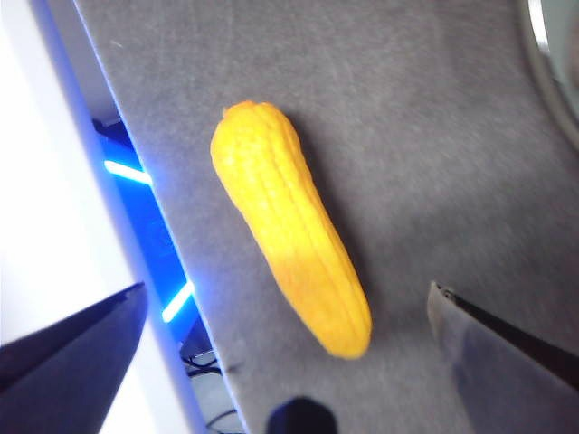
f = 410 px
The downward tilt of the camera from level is 86°.
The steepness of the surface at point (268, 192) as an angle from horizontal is 5°.
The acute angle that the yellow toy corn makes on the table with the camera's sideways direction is 64°.
